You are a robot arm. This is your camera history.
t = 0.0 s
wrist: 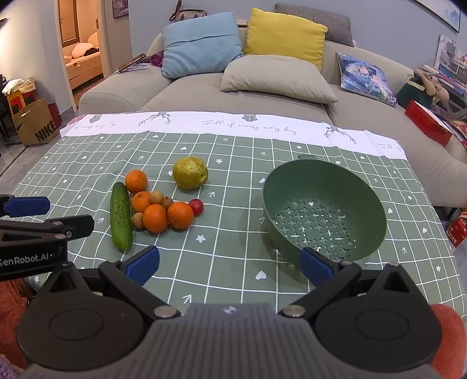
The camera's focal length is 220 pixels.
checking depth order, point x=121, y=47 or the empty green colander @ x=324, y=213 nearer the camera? the empty green colander @ x=324, y=213
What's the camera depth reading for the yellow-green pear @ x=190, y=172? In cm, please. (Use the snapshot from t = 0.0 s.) 37.3 cm
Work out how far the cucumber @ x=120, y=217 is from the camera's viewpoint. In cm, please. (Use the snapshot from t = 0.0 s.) 32.0 cm
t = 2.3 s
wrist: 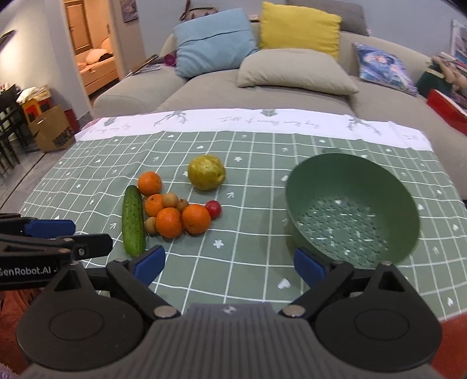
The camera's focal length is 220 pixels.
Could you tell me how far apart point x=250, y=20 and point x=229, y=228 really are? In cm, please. 125.8 cm
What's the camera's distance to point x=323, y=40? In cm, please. 83.3 cm
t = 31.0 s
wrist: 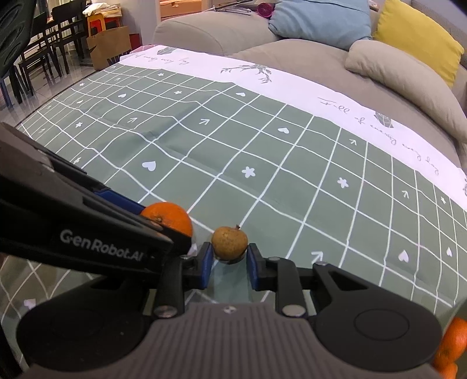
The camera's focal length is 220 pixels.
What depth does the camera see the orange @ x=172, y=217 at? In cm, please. 15.3 cm
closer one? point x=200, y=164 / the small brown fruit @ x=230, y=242 the small brown fruit @ x=230, y=242
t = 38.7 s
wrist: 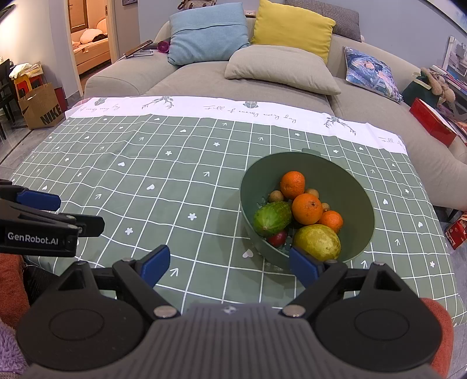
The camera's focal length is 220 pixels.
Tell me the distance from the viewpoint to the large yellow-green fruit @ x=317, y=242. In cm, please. 25.5 cm
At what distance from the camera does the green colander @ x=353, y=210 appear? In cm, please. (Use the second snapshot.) 32.2 cm
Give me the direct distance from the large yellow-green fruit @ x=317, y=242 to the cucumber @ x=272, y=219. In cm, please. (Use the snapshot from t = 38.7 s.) 8.2 cm
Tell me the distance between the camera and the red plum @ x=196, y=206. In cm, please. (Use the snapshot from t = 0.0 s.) 35.6 cm
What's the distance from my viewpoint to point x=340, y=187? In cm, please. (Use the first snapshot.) 35.4 cm
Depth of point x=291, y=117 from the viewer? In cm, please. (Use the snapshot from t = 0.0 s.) 66.3 cm
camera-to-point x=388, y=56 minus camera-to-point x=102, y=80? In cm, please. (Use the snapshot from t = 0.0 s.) -179.0 cm
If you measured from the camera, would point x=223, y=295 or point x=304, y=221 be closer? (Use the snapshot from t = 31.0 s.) point x=223, y=295
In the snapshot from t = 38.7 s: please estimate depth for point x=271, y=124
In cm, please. 55.2 cm
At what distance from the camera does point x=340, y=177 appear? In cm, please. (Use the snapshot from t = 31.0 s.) 22.8 cm
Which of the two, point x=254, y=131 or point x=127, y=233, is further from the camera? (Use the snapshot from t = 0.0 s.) point x=254, y=131
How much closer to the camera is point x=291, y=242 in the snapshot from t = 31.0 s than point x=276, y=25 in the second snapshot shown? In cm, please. 68.3 cm
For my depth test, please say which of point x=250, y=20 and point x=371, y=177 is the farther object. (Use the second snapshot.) point x=250, y=20
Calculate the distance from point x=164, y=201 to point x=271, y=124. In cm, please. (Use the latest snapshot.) 35.2 cm
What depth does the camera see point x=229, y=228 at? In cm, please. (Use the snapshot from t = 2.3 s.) 32.6 cm
